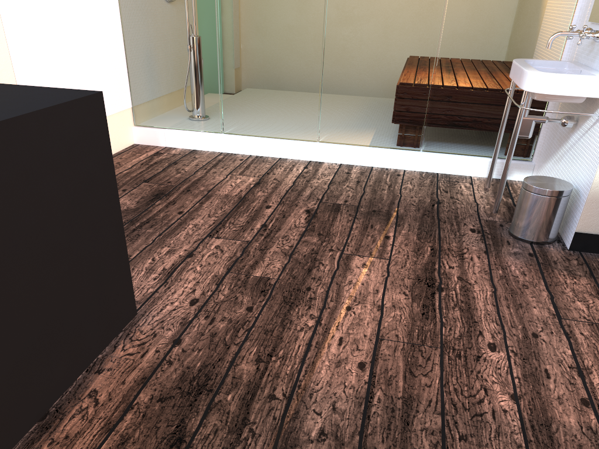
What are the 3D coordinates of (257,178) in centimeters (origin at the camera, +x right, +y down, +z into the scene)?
(-26, -42, 320)

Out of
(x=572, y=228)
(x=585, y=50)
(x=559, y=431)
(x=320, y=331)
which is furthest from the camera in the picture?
(x=585, y=50)

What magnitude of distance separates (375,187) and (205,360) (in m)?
1.80

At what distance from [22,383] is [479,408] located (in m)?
1.23

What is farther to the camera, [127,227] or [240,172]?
[240,172]

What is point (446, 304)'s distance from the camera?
6.43 feet

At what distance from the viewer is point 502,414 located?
1.47 meters

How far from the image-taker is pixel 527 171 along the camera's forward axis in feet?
10.8

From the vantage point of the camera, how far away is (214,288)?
2.01 m

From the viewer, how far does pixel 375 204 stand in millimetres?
2863

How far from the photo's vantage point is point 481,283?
211 centimetres

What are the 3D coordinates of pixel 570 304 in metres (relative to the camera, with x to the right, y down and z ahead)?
(1.04, 0.23, 1.99)

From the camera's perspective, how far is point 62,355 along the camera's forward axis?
56.8 inches

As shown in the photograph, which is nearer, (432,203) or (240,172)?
(432,203)

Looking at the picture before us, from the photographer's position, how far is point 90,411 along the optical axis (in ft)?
4.67

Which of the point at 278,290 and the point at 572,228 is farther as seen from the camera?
the point at 572,228

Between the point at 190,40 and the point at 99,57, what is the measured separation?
0.59m

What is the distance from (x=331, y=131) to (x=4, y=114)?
99.0 inches

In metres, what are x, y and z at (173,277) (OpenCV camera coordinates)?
(-0.50, 0.13, 2.07)

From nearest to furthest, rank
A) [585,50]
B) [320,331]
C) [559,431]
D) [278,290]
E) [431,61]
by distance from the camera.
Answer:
1. [559,431]
2. [320,331]
3. [278,290]
4. [585,50]
5. [431,61]

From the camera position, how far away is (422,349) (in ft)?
5.63

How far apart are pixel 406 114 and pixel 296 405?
7.69ft

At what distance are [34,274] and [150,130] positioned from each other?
104 inches
